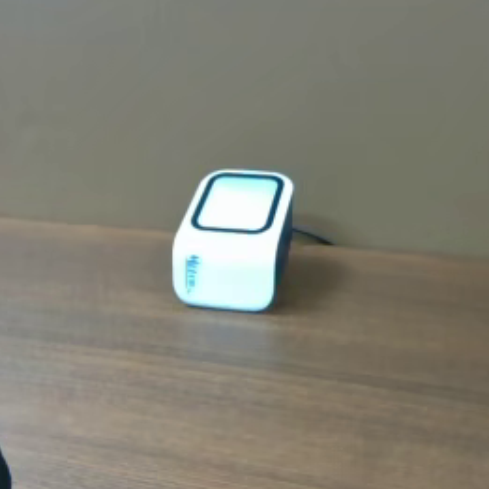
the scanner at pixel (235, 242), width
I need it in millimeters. 95 mm.
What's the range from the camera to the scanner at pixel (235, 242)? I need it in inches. 19.8 in.
